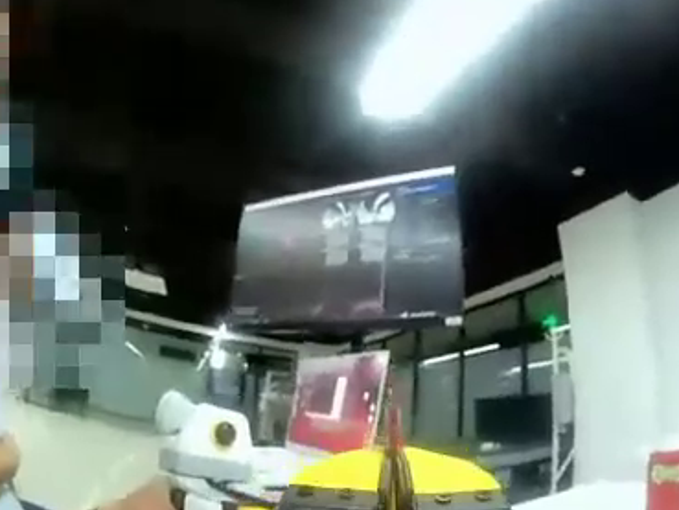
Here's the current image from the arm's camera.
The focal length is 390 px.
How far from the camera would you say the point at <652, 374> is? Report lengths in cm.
That's 180.3 centimeters.

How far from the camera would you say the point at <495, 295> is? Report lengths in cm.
That's 399.8 centimeters.

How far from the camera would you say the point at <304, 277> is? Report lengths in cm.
That's 90.1 centimeters.

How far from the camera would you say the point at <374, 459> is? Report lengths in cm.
That's 9.4 centimeters.

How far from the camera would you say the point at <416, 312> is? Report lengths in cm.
That's 74.0 centimeters.

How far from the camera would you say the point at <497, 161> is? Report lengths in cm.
That's 234.7 centimeters.

